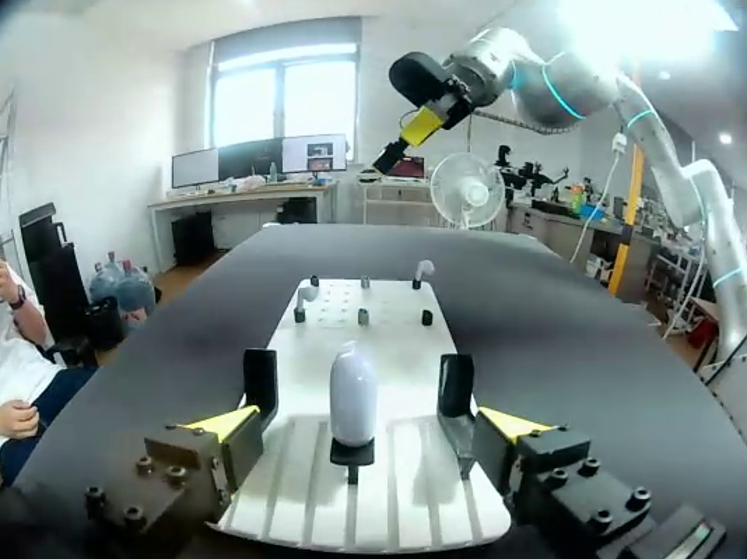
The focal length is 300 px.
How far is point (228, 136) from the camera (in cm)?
250.4
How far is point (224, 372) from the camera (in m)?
0.213
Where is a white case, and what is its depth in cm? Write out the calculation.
Location: (354, 389)
Edges: (329, 394), (376, 394)
Span in the image = 376 − 329 = 47 px
Physical span ≈ 2.1 cm
Distance = focal length × physical span / span in the image = 300 × 2.1 / 47 = 13.4 cm
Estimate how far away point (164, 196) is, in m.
2.296
